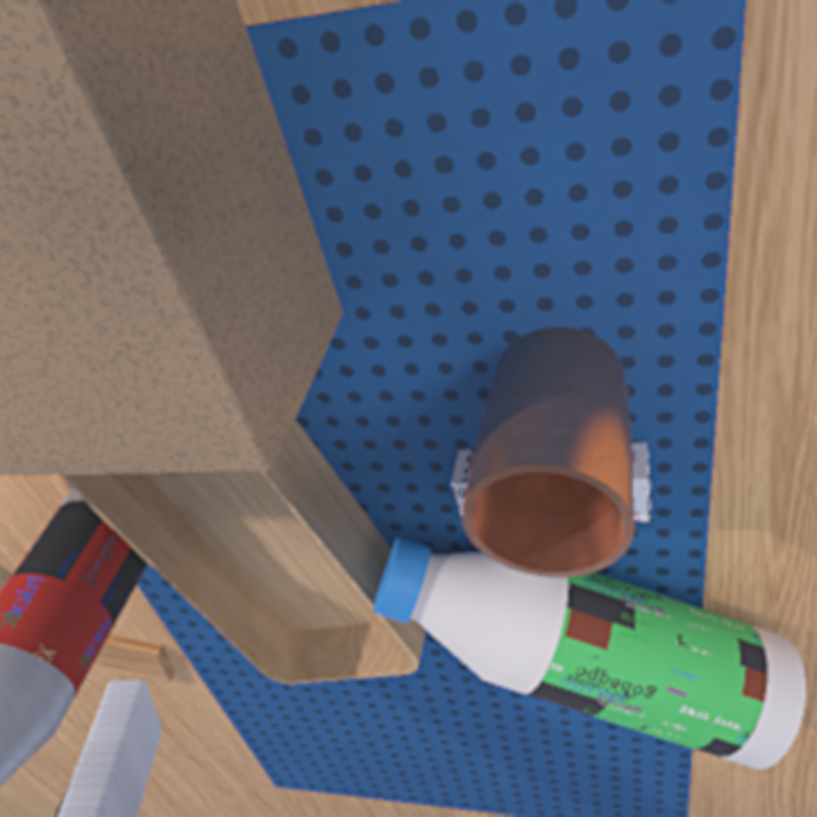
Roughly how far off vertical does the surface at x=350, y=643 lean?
0 deg
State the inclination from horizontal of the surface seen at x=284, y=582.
0 deg
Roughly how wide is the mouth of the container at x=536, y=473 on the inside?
4 cm
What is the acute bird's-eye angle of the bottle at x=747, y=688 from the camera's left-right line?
15 deg
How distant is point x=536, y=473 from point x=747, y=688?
12 cm
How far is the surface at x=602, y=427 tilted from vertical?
1 deg
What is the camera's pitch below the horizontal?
46 deg
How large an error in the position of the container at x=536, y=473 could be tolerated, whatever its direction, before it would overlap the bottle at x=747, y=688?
5 cm
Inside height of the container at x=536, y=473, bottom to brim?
6 cm
